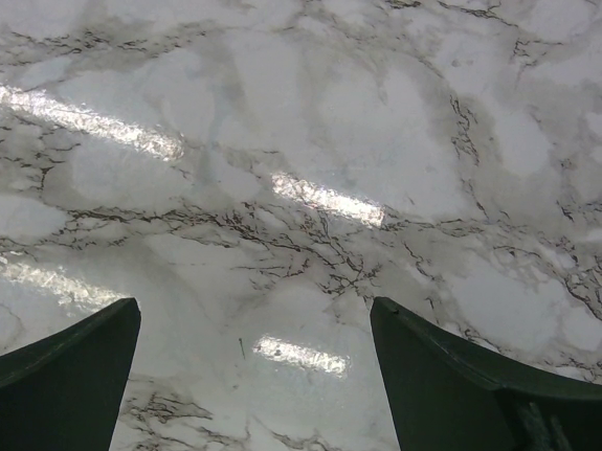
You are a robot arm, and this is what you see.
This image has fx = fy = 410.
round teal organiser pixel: Not found.
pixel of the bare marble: 254,356
